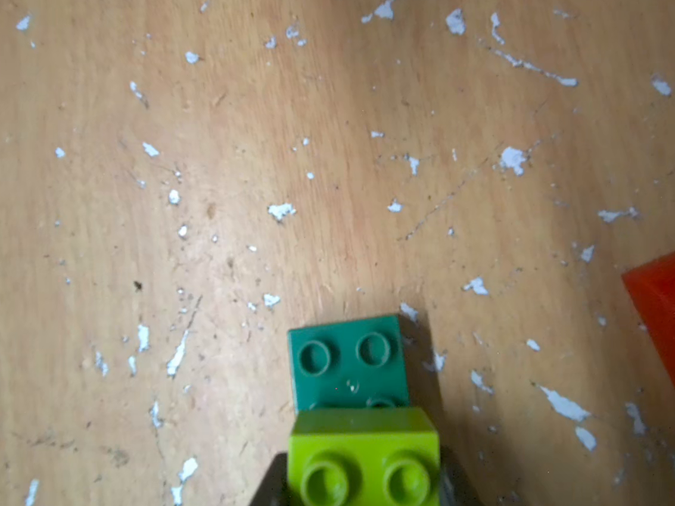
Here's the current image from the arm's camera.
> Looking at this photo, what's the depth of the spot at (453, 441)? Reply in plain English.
Looks like 12.1cm.
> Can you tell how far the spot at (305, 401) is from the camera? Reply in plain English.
10.8cm or so.
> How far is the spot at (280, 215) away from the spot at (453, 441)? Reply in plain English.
approx 8.6cm
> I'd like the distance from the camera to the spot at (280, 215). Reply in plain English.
It's 13.7cm away.
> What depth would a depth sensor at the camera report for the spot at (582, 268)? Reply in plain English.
Roughly 12.2cm from the viewpoint.
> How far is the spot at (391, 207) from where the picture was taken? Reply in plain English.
Roughly 13.2cm.
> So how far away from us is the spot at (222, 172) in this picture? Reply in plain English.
The spot at (222, 172) sits about 14.2cm away.
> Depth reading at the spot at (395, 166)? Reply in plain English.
Around 13.4cm.
